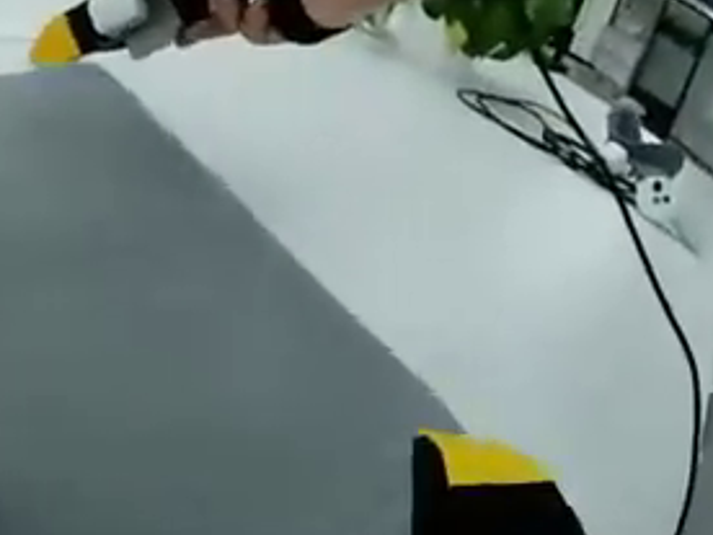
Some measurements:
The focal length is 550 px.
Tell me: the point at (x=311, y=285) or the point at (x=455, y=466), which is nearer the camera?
point at (x=455, y=466)
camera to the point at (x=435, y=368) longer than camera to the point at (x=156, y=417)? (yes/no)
Yes
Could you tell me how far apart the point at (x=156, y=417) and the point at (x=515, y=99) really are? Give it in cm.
86.9
